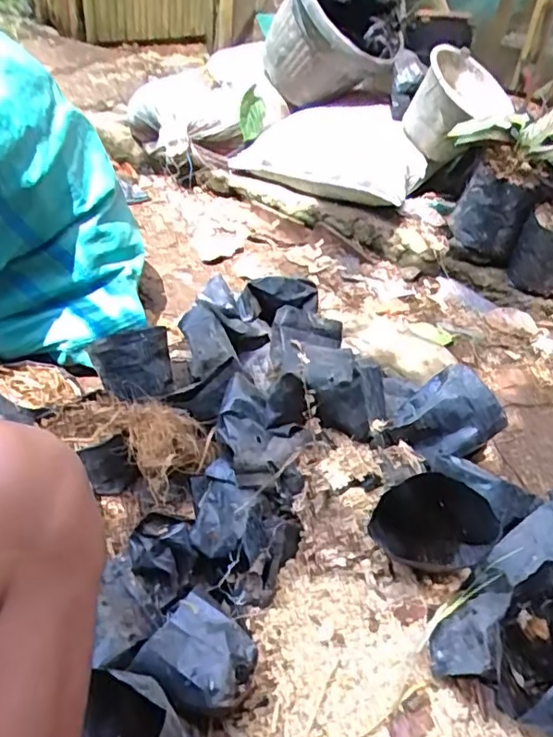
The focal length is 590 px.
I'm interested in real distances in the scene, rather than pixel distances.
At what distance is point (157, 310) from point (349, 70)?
76.0 centimetres

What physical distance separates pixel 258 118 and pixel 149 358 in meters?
0.876

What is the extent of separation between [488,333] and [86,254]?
0.819m

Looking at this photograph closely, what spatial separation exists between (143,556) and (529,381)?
80.1 cm

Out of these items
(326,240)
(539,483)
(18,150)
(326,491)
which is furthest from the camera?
(326,240)

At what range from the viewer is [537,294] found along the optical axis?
124.8 cm

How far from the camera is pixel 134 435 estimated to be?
2.467 feet

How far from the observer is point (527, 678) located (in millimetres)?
574

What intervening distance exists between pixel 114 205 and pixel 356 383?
529 mm

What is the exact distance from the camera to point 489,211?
3.942 feet

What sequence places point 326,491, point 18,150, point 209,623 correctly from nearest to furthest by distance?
point 209,623
point 326,491
point 18,150

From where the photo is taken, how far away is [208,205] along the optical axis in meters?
1.580

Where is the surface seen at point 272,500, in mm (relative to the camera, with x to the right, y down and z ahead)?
(-5, 170, 756)

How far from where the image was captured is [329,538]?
68.8cm

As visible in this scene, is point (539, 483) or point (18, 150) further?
point (539, 483)

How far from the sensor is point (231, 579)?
0.759 metres

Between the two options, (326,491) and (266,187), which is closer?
(326,491)

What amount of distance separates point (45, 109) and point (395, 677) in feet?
2.937

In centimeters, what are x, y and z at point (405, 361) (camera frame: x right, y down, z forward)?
(23.6, -1.3, 107.2)

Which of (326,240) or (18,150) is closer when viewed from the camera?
(18,150)

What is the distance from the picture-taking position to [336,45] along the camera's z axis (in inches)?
50.91

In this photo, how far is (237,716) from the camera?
0.633m

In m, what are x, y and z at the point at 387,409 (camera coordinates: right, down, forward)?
(0.180, 0.067, 0.947)
